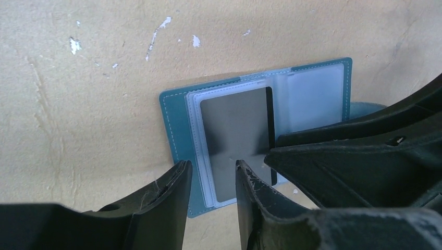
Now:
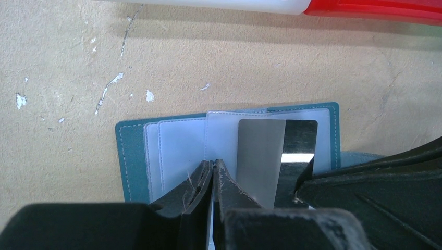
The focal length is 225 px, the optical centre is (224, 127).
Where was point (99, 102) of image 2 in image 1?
[149, 47]
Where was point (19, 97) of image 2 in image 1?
[72, 41]
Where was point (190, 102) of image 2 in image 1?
[233, 48]
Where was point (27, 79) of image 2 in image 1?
[79, 23]
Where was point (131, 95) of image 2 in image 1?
[179, 40]
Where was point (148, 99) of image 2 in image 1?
[195, 45]
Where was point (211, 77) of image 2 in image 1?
[252, 23]
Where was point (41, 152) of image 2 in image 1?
[99, 98]
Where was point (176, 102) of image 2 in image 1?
[220, 48]
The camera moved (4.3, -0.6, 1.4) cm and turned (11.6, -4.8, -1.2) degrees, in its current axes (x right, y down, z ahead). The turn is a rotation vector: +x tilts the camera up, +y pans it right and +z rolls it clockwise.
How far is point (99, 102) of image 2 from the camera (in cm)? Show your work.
Same point in image 1: (149, 47)
Lens distortion: small
Without the rotation = (149, 47) rotated by (-11.6, 4.8, 1.2) degrees = (174, 95)
Disparity in x = 174 - 99 = 75 px
Pixels from centre = 174 - 224 = -50 px
Depth = (focal length * move right - pixels from centre * move ahead) / disparity = (225 * 4.3 - (-50) * 1.4) / 75 = (967.5 - (-70)) / 75 = 1037.5 / 75 = 13.8 cm
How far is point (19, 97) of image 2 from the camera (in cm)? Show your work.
Same point in image 1: (72, 41)
Lens distortion: small
Without the rotation = (72, 41) rotated by (-11.6, 4.8, 1.2) degrees = (106, 90)
Disparity in x = 106 - 19 = 87 px
Pixels from centre = 106 - 224 = -118 px
Depth = (focal length * move right - pixels from centre * move ahead) / disparity = (225 * 4.3 - (-118) * 1.4) / 87 = (967.5 - (-165.2)) / 87 = 1132.7 / 87 = 13.0 cm
